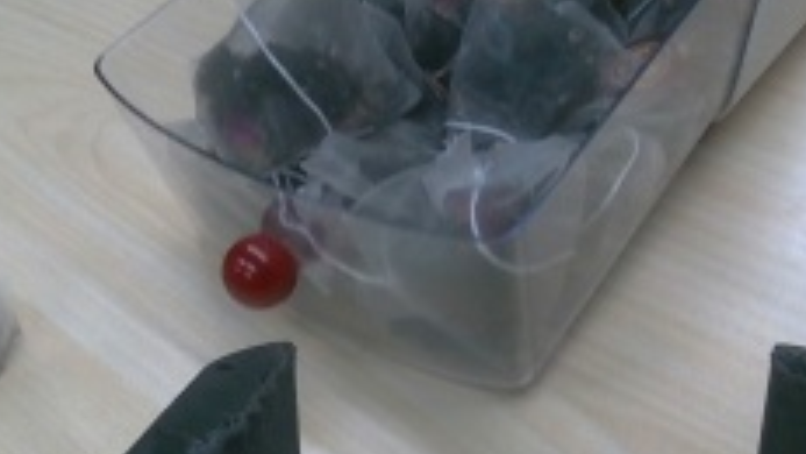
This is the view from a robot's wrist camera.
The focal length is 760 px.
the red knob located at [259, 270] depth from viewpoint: 17.2 centimeters
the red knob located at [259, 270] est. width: 1.7 centimeters
